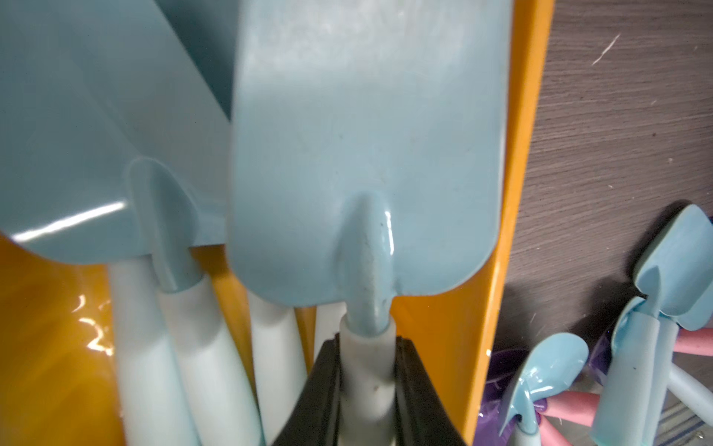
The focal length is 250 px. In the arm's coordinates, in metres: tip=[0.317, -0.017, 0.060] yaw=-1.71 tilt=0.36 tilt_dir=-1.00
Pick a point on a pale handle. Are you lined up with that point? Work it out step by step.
Pale handle: at (157, 420)
Spot straight below the gripper: (363, 355)
Offset right in the picture ≈ -0.077 m
Offset up in the picture ≈ -0.022 m
Picture right, in the arm's axes = (cos(yaw), sin(yaw)) = (cos(-1.71), sin(-1.71)) = (-0.139, -0.990)
Picture up, in the arm's axes = (-sin(yaw), cos(yaw)) = (0.990, -0.139)
Move = offset right × picture right + offset up × picture up = -0.077 × (-0.139, -0.990) + (-0.022) × (0.990, -0.139) = (-0.011, 0.079) m
Goal = tip + move = (0.317, -0.017) + (-0.011, 0.079) = (0.306, 0.062) m
Distance to move = √((-0.011)² + 0.079²) = 0.080 m
Lined up (within 0.02 m)? 0.080 ≥ 0.02, so no
